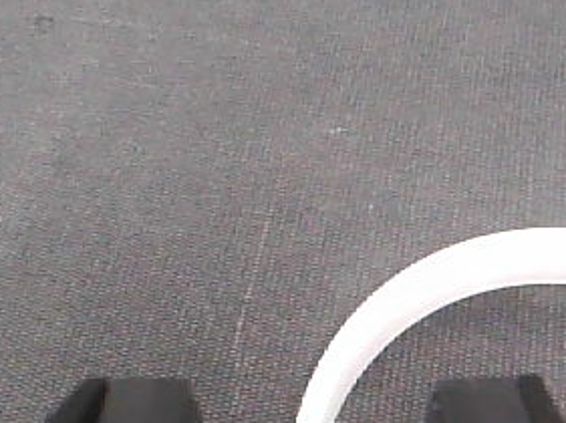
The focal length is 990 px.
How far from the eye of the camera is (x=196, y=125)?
1.219ft

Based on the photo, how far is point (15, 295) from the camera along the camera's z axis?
0.34 m

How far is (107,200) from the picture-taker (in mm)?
355

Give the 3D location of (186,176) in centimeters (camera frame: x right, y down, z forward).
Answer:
(-3.5, -1.3, 35.9)

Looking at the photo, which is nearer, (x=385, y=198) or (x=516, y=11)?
(x=385, y=198)

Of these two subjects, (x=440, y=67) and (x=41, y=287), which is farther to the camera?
(x=440, y=67)

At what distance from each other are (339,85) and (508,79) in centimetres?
6.4

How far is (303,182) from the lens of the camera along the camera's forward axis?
13.91 inches

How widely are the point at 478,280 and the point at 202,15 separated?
0.17 metres

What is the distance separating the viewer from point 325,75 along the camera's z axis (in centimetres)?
38.1

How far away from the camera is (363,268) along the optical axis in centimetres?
33.2

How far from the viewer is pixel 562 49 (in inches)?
15.03

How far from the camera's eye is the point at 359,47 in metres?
0.39

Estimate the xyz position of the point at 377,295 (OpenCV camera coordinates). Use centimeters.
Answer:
(2.7, 2.4, 28.6)

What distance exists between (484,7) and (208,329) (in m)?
0.18

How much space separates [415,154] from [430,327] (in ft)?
0.23

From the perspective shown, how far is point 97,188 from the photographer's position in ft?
1.18

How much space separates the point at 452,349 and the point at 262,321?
61mm

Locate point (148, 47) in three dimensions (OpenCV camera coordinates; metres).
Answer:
(-0.054, -0.066, 0.396)

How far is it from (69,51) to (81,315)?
0.12 m
